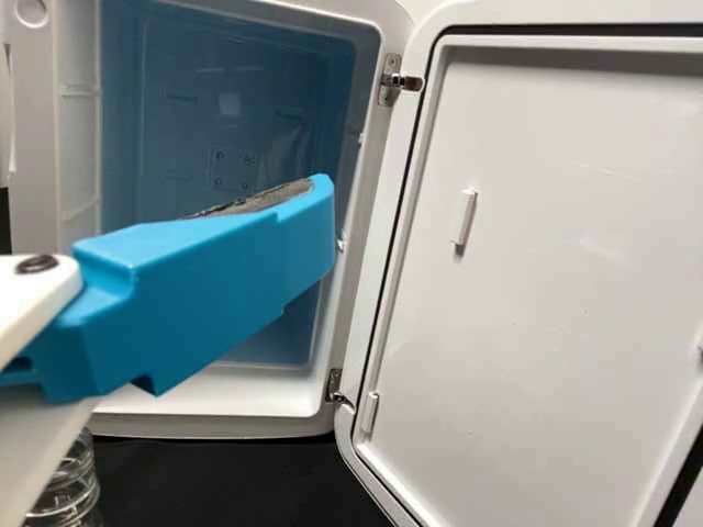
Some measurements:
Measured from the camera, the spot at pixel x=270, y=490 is 15.2 inches away.
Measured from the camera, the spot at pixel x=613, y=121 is 9.0 inches away.
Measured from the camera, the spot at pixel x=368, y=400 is 15.2 inches away.
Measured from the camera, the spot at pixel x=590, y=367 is 9.6 inches away.
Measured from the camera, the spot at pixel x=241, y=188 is 21.7 inches away.
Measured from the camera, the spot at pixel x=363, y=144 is 14.4 inches away.
